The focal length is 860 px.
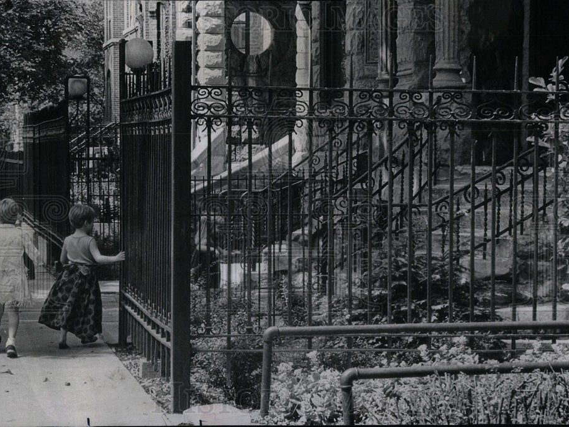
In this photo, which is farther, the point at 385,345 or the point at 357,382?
the point at 385,345

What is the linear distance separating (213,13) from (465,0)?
1046cm

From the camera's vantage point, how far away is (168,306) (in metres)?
6.11

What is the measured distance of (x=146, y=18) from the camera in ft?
93.6

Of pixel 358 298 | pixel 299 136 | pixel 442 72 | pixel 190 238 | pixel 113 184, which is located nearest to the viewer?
pixel 190 238

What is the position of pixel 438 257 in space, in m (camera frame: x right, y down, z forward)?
(1.34, 0.38, 7.42)

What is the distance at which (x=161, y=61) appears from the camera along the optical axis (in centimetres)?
682

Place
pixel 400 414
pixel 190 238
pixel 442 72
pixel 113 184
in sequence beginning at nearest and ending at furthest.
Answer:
pixel 400 414 → pixel 190 238 → pixel 442 72 → pixel 113 184

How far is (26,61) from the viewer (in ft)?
74.3

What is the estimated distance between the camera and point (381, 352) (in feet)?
21.5

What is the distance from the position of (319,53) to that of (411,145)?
35.9 ft

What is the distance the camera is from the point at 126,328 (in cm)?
802

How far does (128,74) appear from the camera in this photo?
7791 mm

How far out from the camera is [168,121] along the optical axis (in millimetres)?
6056

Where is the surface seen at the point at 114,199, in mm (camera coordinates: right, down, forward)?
(-2908, -236, 14668)

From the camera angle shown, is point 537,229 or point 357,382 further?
point 537,229

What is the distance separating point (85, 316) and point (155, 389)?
1.71m

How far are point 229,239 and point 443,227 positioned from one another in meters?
2.13

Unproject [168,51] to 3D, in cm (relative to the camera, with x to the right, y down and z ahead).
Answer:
(-318, -446, 2360)

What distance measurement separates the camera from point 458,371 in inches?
172

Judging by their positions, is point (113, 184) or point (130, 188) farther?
point (113, 184)

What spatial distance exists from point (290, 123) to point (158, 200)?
1.28 meters

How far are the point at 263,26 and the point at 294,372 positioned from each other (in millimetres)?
16718
